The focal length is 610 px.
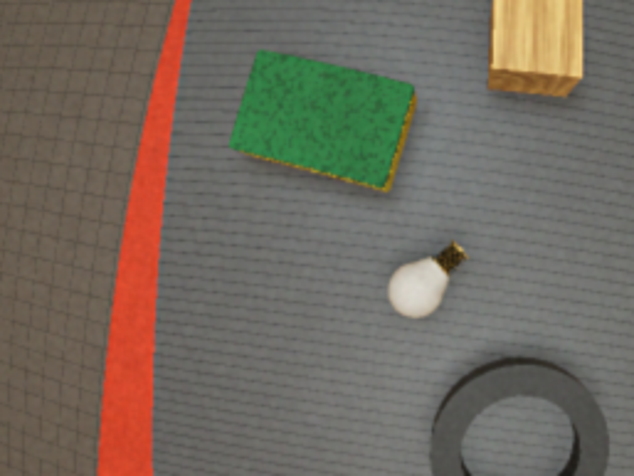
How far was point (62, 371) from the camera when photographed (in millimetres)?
1277

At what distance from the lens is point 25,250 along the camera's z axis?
4.248 ft

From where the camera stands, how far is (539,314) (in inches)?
14.06

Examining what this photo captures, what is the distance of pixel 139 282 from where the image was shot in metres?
0.417

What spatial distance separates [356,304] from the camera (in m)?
0.382

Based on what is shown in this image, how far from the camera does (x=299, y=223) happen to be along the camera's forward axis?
390 mm

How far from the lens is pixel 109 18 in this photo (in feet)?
4.086

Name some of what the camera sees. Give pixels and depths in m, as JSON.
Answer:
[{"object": "block", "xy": [534, 43], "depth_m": 0.311}, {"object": "bulb", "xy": [423, 282], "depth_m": 0.342}, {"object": "sponge", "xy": [324, 119], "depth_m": 0.349}]

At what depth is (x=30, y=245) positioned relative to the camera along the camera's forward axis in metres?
1.291

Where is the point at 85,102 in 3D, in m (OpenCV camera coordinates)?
(-0.509, -0.312, 1.257)
